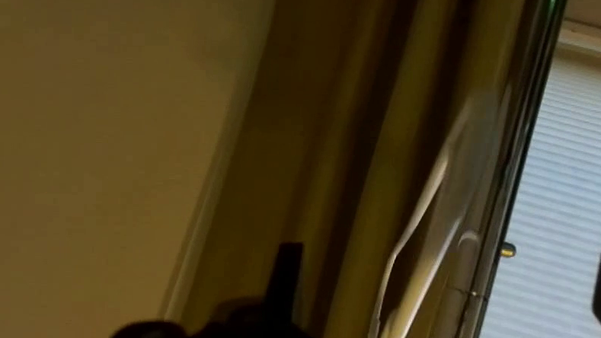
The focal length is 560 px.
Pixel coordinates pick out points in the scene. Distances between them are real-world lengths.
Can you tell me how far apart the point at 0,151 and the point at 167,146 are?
384mm

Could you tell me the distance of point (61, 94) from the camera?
1373 mm

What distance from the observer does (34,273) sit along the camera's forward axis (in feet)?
4.198

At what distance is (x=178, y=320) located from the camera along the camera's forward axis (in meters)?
1.131

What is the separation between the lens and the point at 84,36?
4.607 ft

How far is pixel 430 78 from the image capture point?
102.7 centimetres

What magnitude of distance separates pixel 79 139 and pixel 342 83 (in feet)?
2.146

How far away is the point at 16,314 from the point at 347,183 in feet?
2.613

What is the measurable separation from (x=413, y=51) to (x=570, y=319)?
62.3cm

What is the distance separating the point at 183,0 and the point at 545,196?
0.960 metres

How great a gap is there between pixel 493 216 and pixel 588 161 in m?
0.984

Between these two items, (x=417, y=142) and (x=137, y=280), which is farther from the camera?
(x=137, y=280)

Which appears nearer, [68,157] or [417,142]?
[417,142]

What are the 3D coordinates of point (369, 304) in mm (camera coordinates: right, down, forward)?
(118, 232, 941)

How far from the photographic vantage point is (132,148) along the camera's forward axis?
1330 mm

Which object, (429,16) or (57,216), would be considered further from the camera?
(57,216)

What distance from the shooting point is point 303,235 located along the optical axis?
1.044m

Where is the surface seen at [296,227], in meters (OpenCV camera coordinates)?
(-0.006, 0.112, 1.069)

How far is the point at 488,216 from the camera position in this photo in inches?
12.09

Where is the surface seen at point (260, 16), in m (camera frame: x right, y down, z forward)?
(-0.094, -0.367, 1.382)

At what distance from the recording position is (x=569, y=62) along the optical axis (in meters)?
1.203
